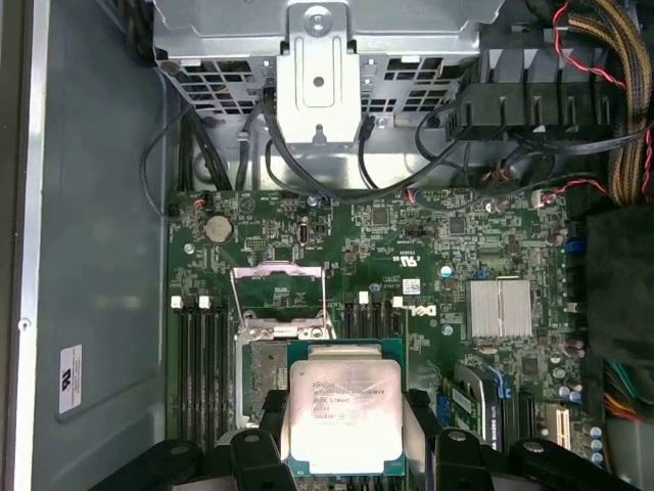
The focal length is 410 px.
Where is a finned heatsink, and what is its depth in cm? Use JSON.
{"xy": [500, 308], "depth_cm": 29.4}
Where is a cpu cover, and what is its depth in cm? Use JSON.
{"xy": [278, 268], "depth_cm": 30.3}
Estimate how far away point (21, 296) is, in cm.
15.9
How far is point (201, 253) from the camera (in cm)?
30.9
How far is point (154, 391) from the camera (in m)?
0.29
